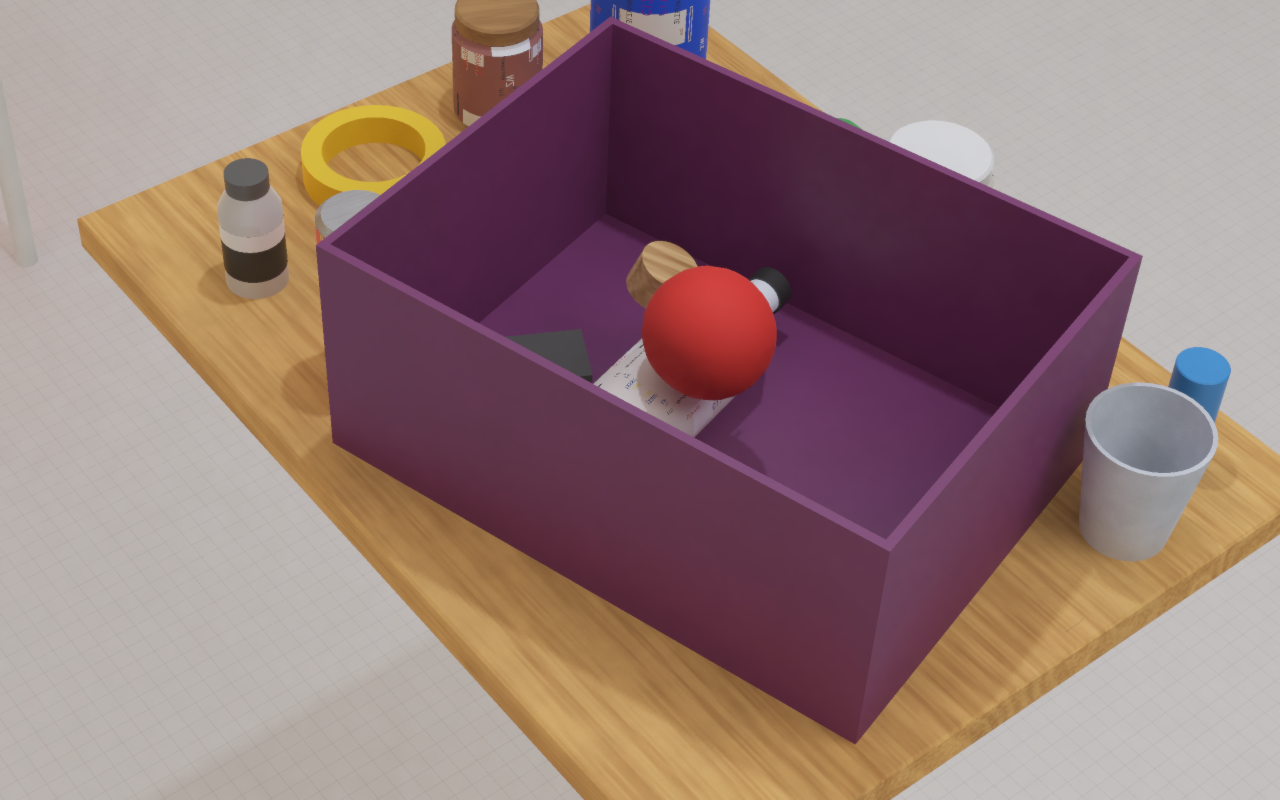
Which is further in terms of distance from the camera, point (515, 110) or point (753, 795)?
point (515, 110)

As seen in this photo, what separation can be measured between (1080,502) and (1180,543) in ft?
0.23

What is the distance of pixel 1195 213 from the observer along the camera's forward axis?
3109 millimetres

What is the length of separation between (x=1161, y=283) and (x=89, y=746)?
5.032 feet

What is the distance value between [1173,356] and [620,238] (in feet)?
4.89

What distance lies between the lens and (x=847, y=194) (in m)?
1.45

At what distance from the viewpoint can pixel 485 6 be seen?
1627mm

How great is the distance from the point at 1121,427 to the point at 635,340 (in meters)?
0.34

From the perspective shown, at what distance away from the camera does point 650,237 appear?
1.59m

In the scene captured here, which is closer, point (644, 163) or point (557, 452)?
point (557, 452)

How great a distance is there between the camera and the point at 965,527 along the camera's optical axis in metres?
1.27

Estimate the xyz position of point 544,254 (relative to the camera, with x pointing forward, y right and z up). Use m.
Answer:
(1.559, -0.067, 0.103)

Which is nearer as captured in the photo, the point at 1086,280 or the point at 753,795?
the point at 753,795

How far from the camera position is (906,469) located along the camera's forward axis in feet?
4.72

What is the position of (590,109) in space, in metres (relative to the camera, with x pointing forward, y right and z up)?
(1.521, -0.034, 0.200)

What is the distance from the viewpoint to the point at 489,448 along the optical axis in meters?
1.33

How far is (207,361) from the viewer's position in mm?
1493
